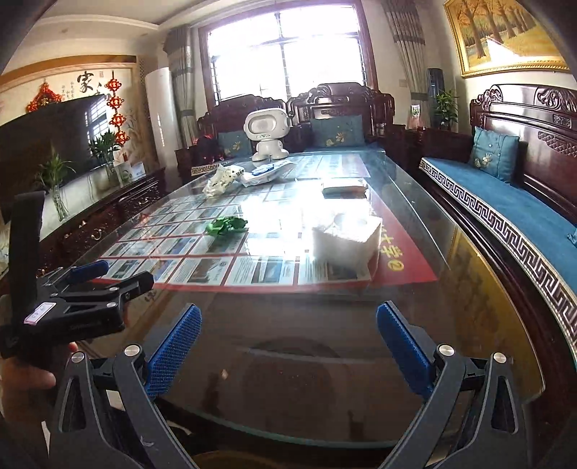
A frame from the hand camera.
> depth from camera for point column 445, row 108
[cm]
The camera is 133.4 cm from point column 445, row 108.
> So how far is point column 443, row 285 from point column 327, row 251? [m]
They're about 0.171 m apart.
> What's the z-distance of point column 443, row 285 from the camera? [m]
It's roughly 0.236 m from the lens.
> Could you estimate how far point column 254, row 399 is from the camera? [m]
That's 0.157 m.
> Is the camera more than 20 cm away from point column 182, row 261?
yes
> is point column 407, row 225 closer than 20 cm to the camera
no
